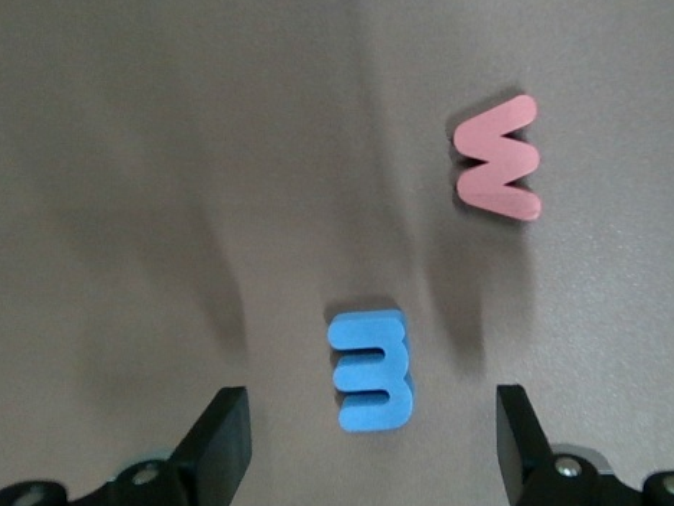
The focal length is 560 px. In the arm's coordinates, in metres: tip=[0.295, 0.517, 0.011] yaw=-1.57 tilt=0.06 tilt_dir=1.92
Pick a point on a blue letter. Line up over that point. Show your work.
Blue letter: at (373, 369)
Spot straight below the gripper: (376, 386)
Error right in the image ≈ 0.000 m
Error up in the image ≈ 0.006 m
Image right, in the arm's axes = (cos(yaw), sin(yaw)) = (cos(-1.57), sin(-1.57)) = (0.001, -1.000)
Image up, in the arm's axes = (-sin(yaw), cos(yaw)) = (1.000, 0.001)
Move = error right · image right + error up · image up = 0.000 · (0.001, -1.000) + 0.006 · (1.000, 0.001) = (0.006, 0.000) m
New position = tip + move = (0.295, 0.517) + (0.006, 0.000) = (0.301, 0.517) m
Length of the move = √(0.006² + 0.000²) = 0.006 m
Lined up before the move (within 0.02 m)? 0.006 < 0.02, so yes
